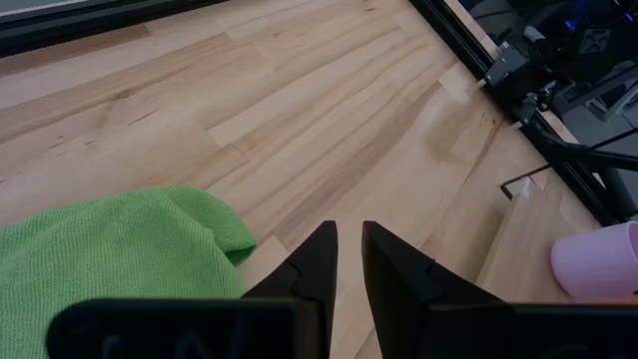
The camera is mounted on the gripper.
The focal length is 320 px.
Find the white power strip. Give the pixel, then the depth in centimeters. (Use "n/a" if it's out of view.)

n/a

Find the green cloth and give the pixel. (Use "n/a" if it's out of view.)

(110, 260)

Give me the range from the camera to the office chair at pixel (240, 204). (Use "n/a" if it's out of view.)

n/a

